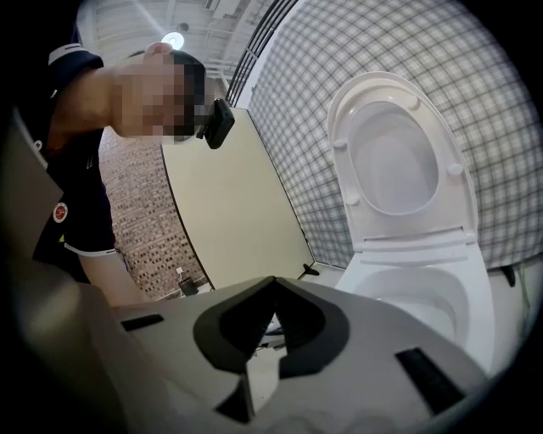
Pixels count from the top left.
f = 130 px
**Question:** I'd like the distance from the camera to the spot at pixel (328, 259). Give it in m.
**Answer:** 0.969

**Question:** I'd like the distance from the camera to the spot at pixel (329, 246). Give it in m.
**Answer:** 0.910

**Question:** I'd like the distance from the camera to the spot at pixel (338, 251). Give it in m.
**Answer:** 0.845

